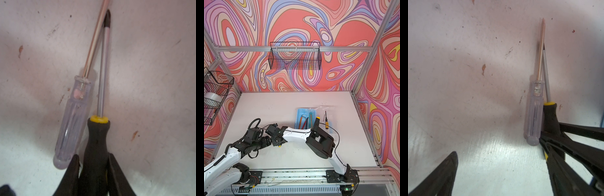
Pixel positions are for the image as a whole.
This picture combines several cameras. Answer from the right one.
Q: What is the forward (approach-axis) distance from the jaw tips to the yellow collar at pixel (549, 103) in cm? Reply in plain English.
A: Along where the gripper points, the separation between its tips and the yellow collar at pixel (549, 103) is 6.5cm.
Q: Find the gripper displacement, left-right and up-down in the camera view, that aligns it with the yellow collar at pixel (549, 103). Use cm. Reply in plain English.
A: In the wrist camera view, aligning the jaws with the yellow collar at pixel (549, 103) takes a move of 6.6cm right and 1.4cm up.
